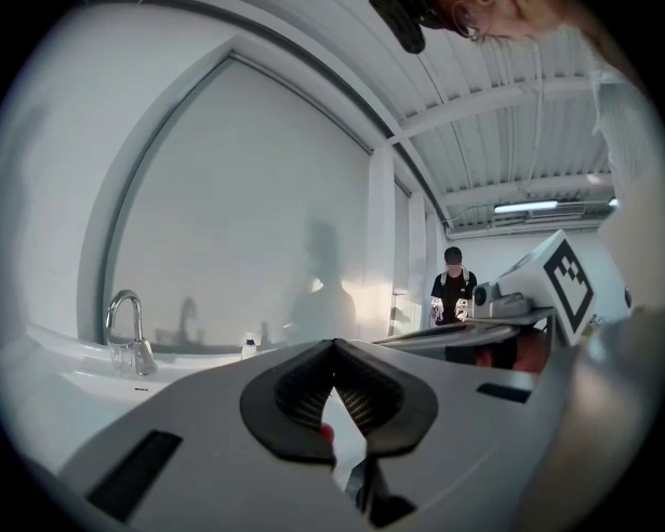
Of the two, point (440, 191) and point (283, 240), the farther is point (440, 191).
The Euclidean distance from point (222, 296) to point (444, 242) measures three hundred fifty-four centimetres.
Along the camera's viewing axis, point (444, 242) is two hundred eighty-four centimetres out.
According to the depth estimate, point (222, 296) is sixty centimetres from the camera.
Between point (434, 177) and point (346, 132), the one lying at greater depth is point (434, 177).
